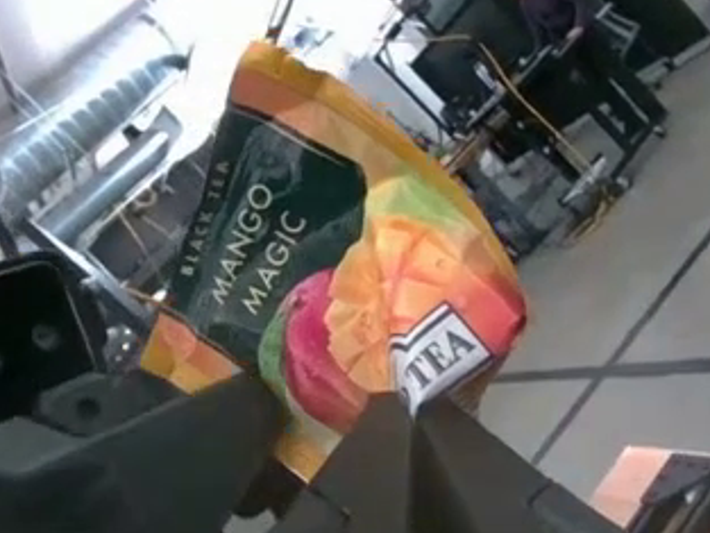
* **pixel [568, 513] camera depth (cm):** 6.9
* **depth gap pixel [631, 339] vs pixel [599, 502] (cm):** 221.2
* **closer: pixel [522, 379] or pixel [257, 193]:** pixel [257, 193]
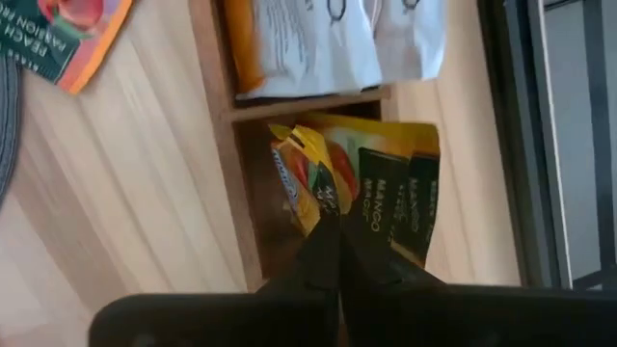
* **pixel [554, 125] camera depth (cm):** 18.5
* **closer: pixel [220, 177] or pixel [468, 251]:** pixel [220, 177]
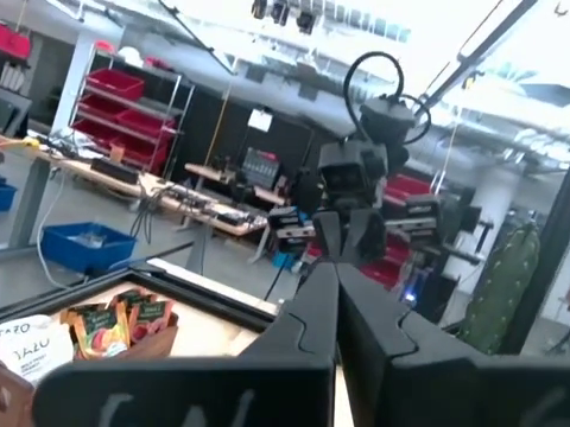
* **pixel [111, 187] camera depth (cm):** 222.6
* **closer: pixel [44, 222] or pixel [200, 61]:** pixel [44, 222]
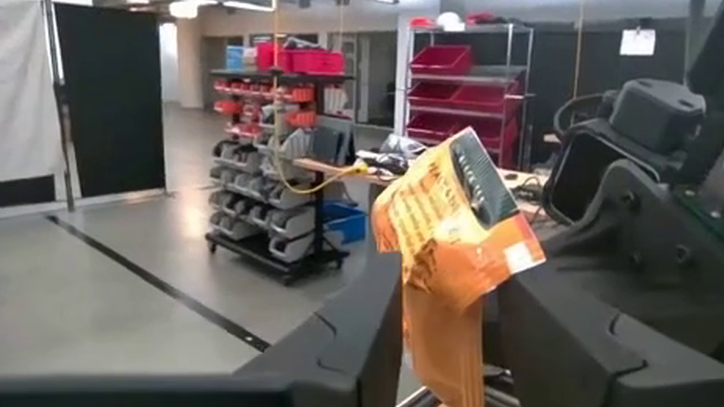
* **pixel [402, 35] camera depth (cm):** 560.4
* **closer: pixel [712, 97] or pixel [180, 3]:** pixel [712, 97]
